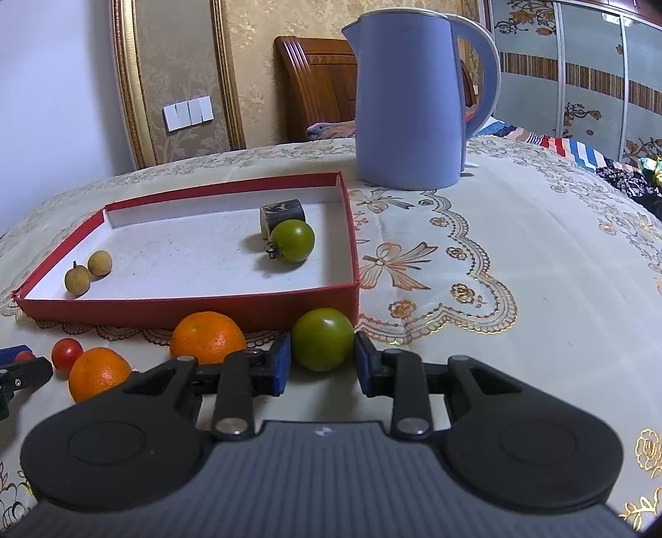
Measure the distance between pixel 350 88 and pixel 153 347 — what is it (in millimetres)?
1381

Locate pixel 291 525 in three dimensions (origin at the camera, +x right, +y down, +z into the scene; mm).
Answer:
(-5, 39, 33)

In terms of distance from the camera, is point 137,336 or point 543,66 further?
point 543,66

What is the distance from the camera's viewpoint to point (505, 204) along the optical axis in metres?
0.309

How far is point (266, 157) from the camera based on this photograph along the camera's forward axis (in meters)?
0.534

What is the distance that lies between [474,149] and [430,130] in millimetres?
257

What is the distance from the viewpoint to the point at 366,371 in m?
0.102

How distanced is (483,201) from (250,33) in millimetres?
1132

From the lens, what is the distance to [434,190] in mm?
355

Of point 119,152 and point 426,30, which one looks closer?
point 426,30

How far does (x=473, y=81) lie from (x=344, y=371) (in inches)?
114.11

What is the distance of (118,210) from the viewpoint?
0.336 meters

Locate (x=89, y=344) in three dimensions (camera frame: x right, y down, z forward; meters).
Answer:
(-0.180, 0.063, 0.181)

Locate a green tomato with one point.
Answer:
[323,337]

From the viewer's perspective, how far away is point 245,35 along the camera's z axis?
0.931 m

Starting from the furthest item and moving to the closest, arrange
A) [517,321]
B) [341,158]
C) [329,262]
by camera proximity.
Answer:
[341,158]
[329,262]
[517,321]

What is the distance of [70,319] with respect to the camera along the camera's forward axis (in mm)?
189

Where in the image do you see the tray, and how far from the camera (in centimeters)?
(186, 252), 27.3 centimeters

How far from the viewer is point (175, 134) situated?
2.927 feet
